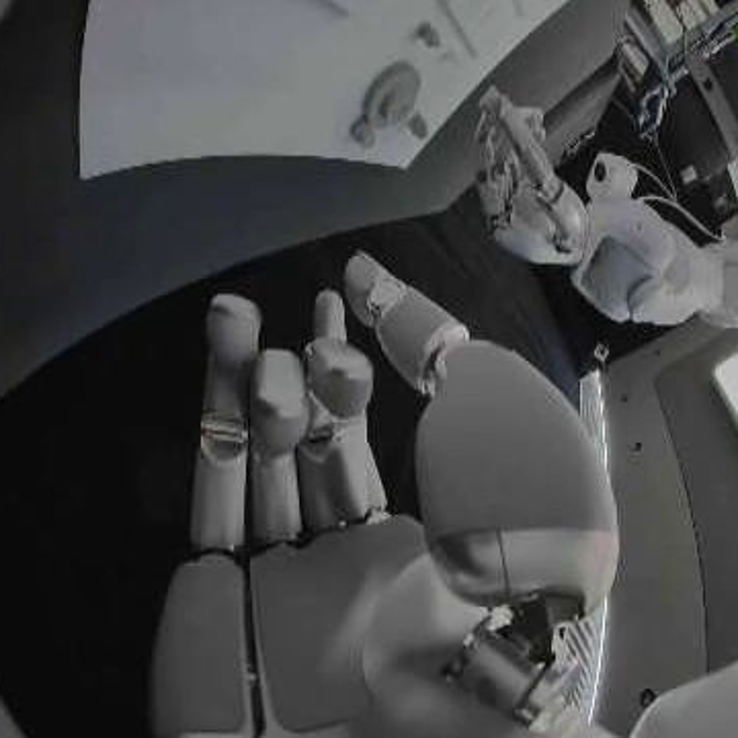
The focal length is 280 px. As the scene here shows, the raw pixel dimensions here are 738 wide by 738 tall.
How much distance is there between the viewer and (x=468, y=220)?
1.925m

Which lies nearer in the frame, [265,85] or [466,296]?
[265,85]

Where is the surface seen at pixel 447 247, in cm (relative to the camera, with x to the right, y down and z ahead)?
(49.9, -62.6, 164.3)

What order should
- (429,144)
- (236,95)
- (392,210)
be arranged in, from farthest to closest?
1. (392,210)
2. (429,144)
3. (236,95)

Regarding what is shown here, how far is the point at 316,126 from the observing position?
206mm

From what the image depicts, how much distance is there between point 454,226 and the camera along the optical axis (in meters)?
1.767

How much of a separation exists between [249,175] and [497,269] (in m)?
2.189

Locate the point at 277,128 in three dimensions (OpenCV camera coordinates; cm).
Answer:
(-7.5, -15.2, 18.1)

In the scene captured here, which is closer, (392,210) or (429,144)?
(429,144)

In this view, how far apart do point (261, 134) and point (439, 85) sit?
8.10 inches

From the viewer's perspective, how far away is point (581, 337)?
265.3 cm

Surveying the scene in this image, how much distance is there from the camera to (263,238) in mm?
313

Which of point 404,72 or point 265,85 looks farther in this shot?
point 404,72

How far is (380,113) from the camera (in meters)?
0.219

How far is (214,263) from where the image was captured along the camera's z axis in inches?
10.97

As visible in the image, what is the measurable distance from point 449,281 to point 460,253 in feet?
0.991

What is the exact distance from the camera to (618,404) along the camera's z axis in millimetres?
2207

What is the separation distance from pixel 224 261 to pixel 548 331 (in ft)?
9.709

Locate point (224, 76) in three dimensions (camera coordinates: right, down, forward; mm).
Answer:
(-90, -138, 117)

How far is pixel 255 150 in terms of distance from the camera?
0.186m

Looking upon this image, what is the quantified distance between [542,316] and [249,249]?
2861 mm

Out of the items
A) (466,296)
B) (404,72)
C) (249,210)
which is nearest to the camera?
(404,72)

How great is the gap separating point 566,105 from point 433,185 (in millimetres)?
652
